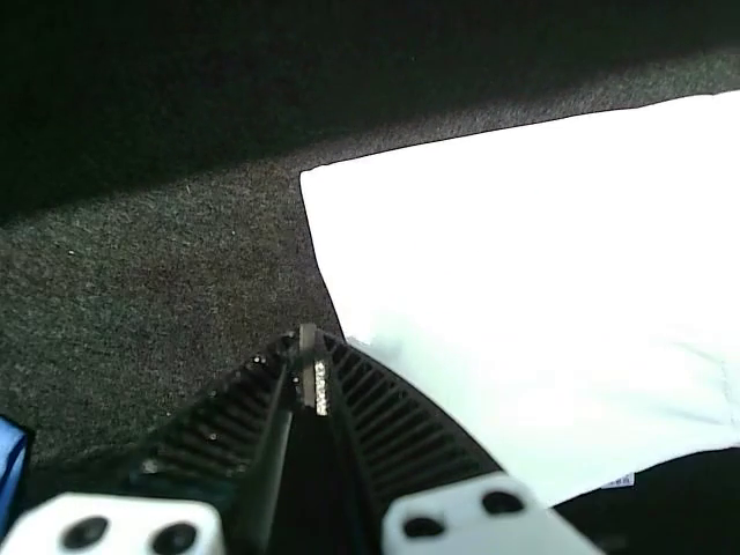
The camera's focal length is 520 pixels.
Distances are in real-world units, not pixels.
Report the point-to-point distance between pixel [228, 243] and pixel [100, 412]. I get 9.1 cm.
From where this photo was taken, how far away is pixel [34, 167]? 19.6 cm from the camera.
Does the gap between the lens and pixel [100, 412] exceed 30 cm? No.
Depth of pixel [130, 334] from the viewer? It's 21.1 cm away.
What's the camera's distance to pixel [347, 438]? Pixel [347, 438] sits about 9.6 cm away.
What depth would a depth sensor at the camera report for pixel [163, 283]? 20.6 cm or so.
